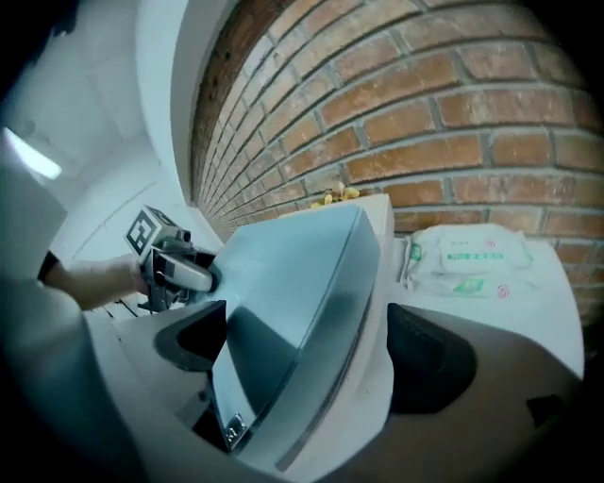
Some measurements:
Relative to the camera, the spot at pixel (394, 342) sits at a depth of 6.0 centimetres.
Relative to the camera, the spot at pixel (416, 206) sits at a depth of 20.8 centimetres.
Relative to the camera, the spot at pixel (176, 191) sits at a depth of 190.9 centimetres.
